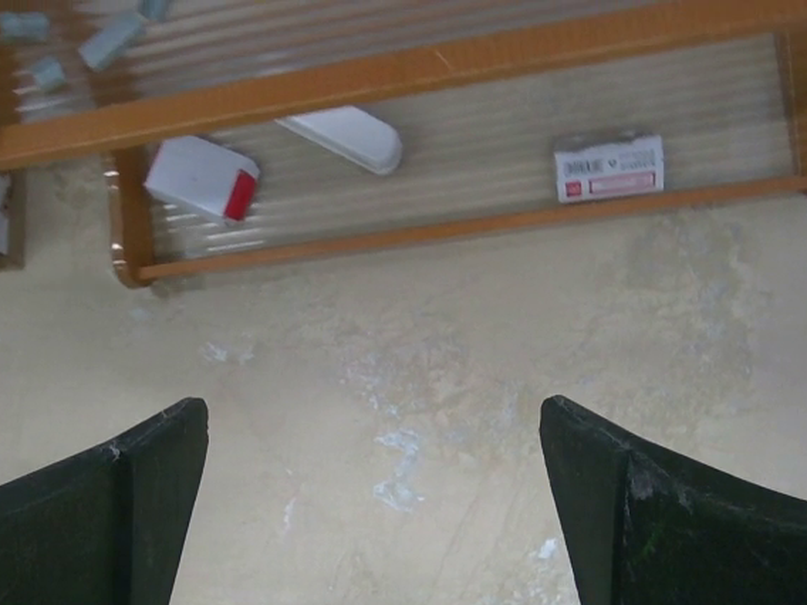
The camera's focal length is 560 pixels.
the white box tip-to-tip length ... 79 mm
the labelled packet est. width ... 68 mm
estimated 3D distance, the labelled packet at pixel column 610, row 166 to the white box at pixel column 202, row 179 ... 289 mm
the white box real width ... 51 mm
